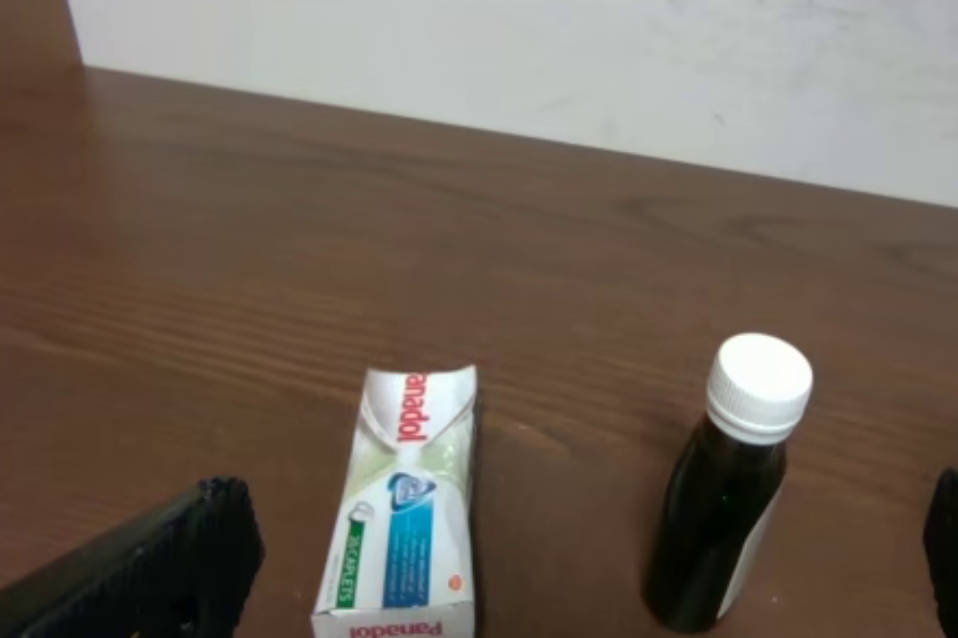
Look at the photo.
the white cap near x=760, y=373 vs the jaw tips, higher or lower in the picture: higher
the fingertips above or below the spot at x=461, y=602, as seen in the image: above
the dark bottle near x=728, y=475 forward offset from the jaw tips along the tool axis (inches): 3.8
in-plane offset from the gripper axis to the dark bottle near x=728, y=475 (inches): right 1.9 and down 3.4
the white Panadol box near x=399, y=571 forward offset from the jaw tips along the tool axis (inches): 3.7
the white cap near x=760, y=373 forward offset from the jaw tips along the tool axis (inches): 4.2
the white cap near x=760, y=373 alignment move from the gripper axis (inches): right 2.2 and down 2.1
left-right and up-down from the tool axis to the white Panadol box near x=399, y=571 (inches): left 2.3 and down 4.9
